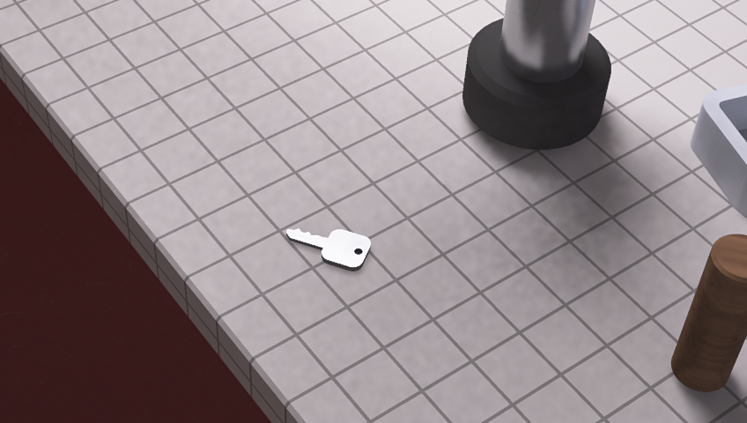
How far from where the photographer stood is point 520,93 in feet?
2.064

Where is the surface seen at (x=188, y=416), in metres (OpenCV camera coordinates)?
(-0.225, 0.249, 1.584)

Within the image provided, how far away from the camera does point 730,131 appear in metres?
0.628

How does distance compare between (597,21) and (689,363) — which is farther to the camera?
(597,21)

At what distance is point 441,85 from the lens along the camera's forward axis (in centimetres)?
68.3

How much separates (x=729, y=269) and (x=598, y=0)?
27.2cm

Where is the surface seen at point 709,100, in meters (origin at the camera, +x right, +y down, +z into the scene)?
(0.166, -0.055, 0.642)

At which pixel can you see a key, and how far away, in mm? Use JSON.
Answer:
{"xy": [336, 247], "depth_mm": 600}

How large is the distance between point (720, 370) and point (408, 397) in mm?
131

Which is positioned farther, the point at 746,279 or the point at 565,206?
the point at 565,206

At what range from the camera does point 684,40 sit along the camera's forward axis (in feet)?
2.351

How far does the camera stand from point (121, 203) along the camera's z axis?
24.44 inches

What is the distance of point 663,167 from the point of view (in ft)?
2.129

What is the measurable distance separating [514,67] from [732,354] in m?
0.181

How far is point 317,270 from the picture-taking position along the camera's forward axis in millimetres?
595

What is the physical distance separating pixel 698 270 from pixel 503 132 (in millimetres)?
117

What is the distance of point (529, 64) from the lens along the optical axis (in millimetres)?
629
